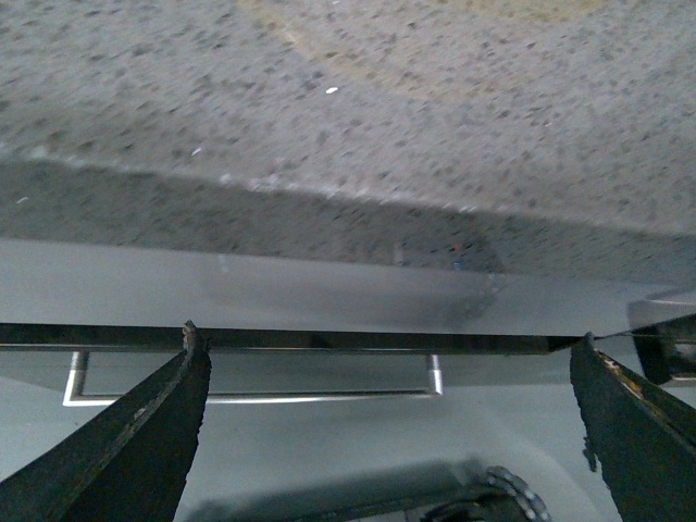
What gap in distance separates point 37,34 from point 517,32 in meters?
0.131

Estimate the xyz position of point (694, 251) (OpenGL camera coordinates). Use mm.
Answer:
(103, 5, -127)

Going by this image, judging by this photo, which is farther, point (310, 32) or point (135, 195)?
point (310, 32)

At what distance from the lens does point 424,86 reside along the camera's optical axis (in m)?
0.118

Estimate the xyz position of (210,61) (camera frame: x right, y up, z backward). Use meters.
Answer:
(-0.033, 0.050, -0.104)

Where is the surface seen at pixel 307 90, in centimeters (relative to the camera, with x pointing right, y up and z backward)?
(-1.0, 4.4, -10.8)

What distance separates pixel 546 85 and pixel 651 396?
0.093 m

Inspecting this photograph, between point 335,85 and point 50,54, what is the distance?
65mm

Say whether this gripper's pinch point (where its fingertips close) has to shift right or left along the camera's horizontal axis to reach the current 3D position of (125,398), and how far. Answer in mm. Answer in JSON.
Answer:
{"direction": "left", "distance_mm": 49}

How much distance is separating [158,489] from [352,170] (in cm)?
7.7

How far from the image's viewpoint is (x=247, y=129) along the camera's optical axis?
10.1 centimetres

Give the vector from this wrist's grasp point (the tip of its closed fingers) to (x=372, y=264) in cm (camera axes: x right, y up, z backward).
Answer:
(-0.2, 2.2, -2.2)

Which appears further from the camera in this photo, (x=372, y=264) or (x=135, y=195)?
(x=372, y=264)

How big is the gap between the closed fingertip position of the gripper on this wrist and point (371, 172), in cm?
4.4

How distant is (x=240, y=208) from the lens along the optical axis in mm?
98

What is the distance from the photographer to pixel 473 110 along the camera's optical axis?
119mm

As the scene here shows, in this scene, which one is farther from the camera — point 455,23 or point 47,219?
point 455,23

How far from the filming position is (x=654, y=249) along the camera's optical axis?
0.125m

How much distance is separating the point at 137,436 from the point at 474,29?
0.450 ft

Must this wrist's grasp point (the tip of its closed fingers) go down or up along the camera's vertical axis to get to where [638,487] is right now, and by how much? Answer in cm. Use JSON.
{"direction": "down", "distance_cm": 2.0}

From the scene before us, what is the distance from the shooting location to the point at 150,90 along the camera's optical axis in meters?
0.099

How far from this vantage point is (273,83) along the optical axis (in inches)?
4.20

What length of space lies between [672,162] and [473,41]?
71mm

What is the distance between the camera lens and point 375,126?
110 mm

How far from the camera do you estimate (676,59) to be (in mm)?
150
